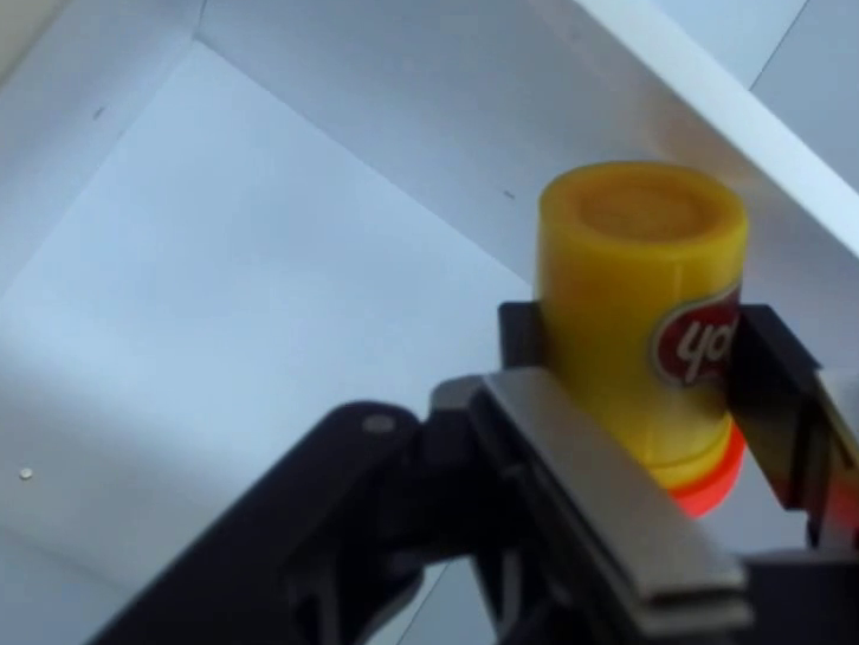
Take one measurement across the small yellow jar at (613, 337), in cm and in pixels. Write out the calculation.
Real size ≈ 3.2 cm
Edge pixels: (547, 337), (732, 339)
Apparent size = √((732 − 547)² + (339 − 337)²) = 185 px
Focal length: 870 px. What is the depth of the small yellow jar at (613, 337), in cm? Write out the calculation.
Distance = focal length × real size / apparent size = 870 × 3.2 / 185 = 15.0 cm
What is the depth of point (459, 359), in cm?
42.4
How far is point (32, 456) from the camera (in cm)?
36.0
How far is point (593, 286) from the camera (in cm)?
14.1
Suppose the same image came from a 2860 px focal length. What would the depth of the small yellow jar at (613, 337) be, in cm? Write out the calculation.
Distance = focal length × real size / apparent size = 2860 × 3.2 / 185 = 49.5 cm
